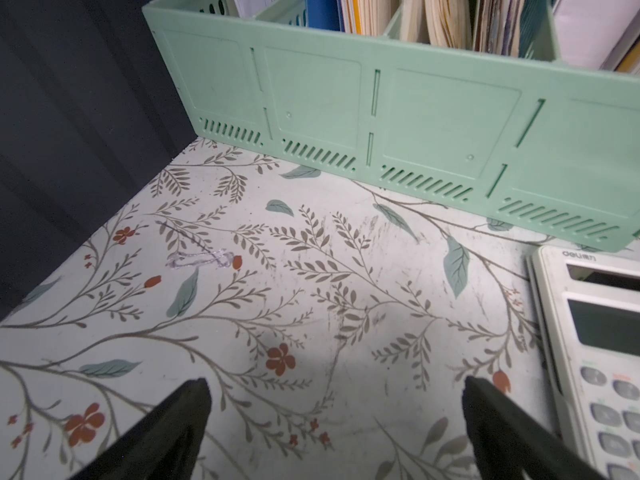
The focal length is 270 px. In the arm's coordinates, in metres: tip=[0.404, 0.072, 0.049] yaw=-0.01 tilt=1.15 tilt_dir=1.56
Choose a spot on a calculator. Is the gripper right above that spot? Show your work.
Calculator: at (624, 314)
Spot straight below the gripper: (332, 410)
Offset right in the image ~ 0.142 m
Offset up in the image ~ 0.035 m
Image right, in the arm's axes = (cos(yaw), sin(yaw)) = (cos(-0.01), sin(-0.01)) = (1.000, -0.010)
Image up, in the arm's axes = (-sin(yaw), cos(yaw)) = (0.010, 1.000)
Move = offset right * image right + offset up * image up = 0.142 * (1.000, -0.010) + 0.035 * (0.010, 1.000) = (0.142, 0.034) m
Goal = tip + move = (0.404, 0.072) + (0.142, 0.034) = (0.546, 0.106) m
Distance to move = sqrt(0.142**2 + 0.034**2) = 0.146 m
Lined up (within 0.02 m)? 0.146 >= 0.02, so no
